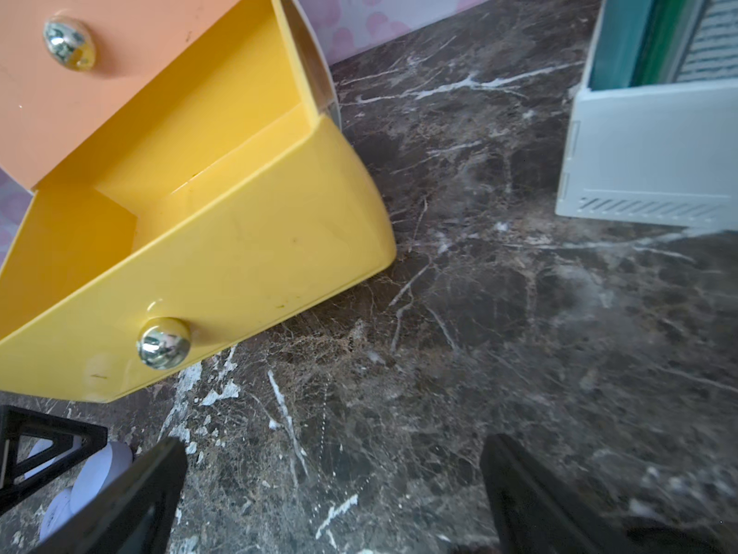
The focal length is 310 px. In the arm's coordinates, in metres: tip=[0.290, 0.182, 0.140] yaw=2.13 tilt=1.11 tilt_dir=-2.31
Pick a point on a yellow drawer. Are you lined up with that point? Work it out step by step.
Yellow drawer: pixel (211, 216)
Going straight down, the gripper lands at: (428, 475)
Offset right in the image ~ -0.022 m
Offset up in the image ~ 0.063 m
Image right, in the arm's axes = (cos(yaw), sin(yaw)) = (cos(2.13), sin(2.13)) = (-0.531, 0.848)
Image up, in the arm's axes = (-sin(yaw), cos(yaw)) = (-0.848, -0.531)
Move = offset right * image right + offset up * image up = -0.022 * (-0.531, 0.848) + 0.063 * (-0.848, -0.531) = (-0.042, -0.052) m
Target = tip + move = (0.290, 0.182) + (-0.042, -0.052) = (0.248, 0.130) m
Length of the move = sqrt((-0.042)**2 + (-0.052)**2) = 0.067 m
Lined up (within 0.02 m)? 0.067 >= 0.02, so no
